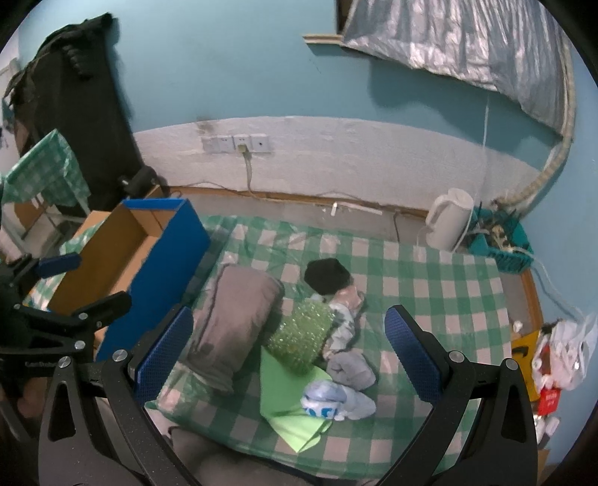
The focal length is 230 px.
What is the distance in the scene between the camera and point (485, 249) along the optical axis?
2.143 feet

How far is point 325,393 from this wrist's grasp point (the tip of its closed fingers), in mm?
171

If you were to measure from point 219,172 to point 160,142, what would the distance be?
0.387 metres

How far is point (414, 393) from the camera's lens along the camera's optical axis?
24.3cm

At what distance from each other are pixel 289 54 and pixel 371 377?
2.908 feet

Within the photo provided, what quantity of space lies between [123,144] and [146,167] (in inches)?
8.08

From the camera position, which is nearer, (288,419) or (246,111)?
(288,419)

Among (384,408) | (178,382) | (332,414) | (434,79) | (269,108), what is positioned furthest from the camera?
(269,108)

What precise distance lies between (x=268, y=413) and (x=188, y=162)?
115.4cm

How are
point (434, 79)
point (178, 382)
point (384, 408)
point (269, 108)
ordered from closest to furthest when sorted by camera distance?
point (384, 408)
point (178, 382)
point (434, 79)
point (269, 108)

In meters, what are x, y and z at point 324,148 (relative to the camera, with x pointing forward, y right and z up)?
(0.852, 0.141, 0.369)

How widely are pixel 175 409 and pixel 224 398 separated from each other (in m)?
0.075

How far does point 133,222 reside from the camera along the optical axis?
0.453 m

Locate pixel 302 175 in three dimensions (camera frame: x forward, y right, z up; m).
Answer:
(0.977, 0.059, 0.290)

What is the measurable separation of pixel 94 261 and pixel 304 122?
2.641ft

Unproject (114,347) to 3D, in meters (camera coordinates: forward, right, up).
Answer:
(0.211, -0.225, -0.136)

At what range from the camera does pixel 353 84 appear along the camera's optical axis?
0.628 m

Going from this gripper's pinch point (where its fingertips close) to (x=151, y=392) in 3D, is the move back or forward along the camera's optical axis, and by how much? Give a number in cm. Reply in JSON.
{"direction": "back", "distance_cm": 6.9}

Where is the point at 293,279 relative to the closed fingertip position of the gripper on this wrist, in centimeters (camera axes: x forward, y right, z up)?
(26.0, 0.7, -2.6)

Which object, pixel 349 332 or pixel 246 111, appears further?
pixel 246 111

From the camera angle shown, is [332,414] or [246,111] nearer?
[332,414]

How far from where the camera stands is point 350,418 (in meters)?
0.212

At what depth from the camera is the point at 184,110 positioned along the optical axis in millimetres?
836

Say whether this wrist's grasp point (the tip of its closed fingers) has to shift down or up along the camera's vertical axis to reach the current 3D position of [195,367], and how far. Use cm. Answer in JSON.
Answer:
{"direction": "down", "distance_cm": 11.1}

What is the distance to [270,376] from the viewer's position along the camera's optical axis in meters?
0.280

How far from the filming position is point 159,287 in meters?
0.300

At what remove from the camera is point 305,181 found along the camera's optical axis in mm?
996
